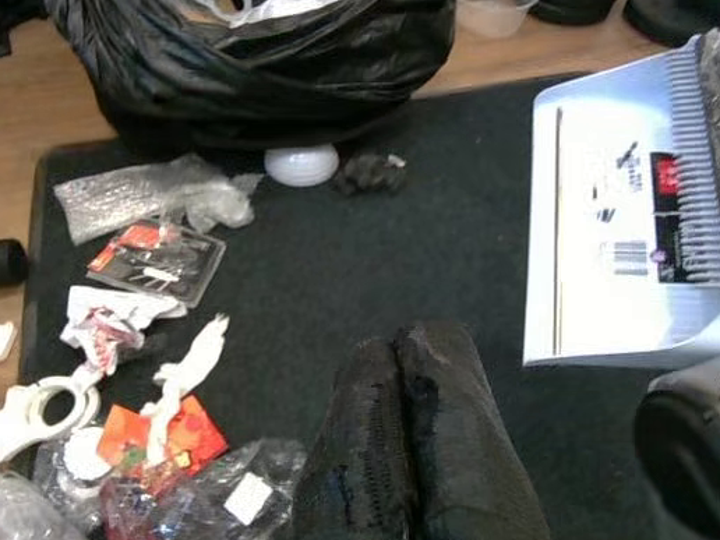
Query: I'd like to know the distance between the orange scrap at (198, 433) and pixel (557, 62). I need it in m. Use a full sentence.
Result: The distance separating the orange scrap at (198, 433) and pixel (557, 62) is roughly 0.831 m.
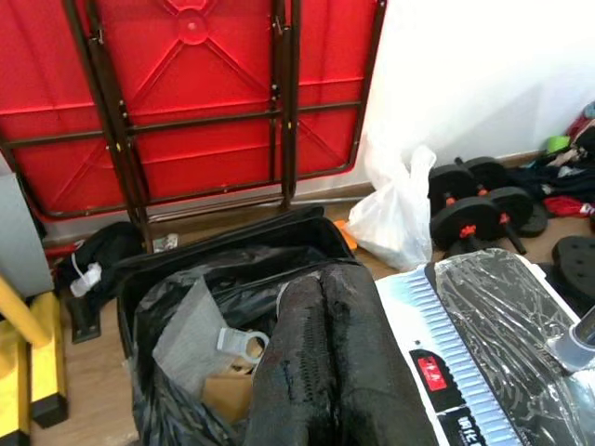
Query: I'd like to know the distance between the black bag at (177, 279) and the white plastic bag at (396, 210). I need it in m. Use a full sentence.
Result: The distance separating the black bag at (177, 279) and the white plastic bag at (396, 210) is roughly 0.635 m.
